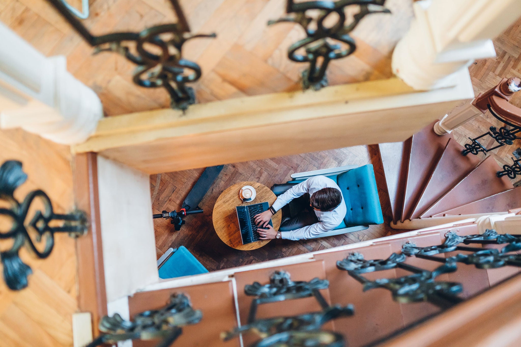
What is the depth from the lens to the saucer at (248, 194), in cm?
282.2
